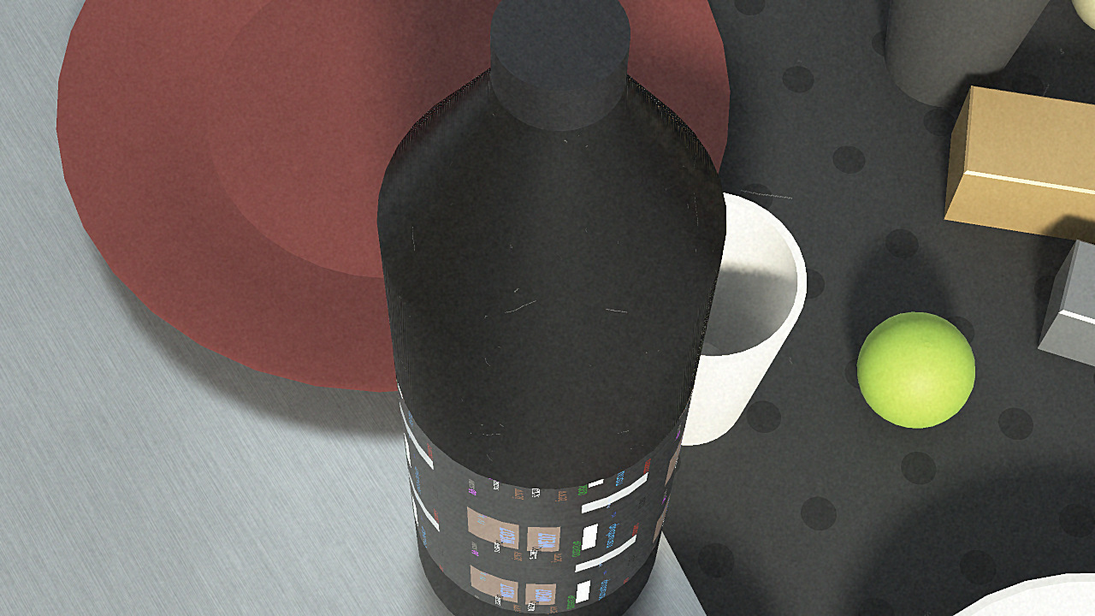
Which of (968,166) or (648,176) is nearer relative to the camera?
(648,176)

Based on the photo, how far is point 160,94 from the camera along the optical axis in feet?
2.433

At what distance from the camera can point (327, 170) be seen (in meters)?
0.734

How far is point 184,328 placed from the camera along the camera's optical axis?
26.81 inches

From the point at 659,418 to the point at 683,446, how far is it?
0.190 meters

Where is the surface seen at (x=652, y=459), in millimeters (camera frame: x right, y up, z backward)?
(30, -43, -526)

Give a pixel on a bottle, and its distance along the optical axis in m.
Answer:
(547, 315), 0.435 m

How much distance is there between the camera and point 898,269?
723 mm

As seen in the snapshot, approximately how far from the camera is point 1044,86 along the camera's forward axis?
2.504 ft

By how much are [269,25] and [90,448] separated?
0.640ft

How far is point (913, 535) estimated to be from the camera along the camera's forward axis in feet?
2.212

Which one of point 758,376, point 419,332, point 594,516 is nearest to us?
point 419,332

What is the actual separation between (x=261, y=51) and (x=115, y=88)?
62 millimetres

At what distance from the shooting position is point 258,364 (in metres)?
0.675

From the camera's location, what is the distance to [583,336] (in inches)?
17.30

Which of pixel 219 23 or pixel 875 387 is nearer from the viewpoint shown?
pixel 875 387

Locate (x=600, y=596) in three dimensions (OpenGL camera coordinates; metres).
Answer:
(0.018, -0.096, -0.617)

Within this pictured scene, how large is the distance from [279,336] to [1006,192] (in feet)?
0.924
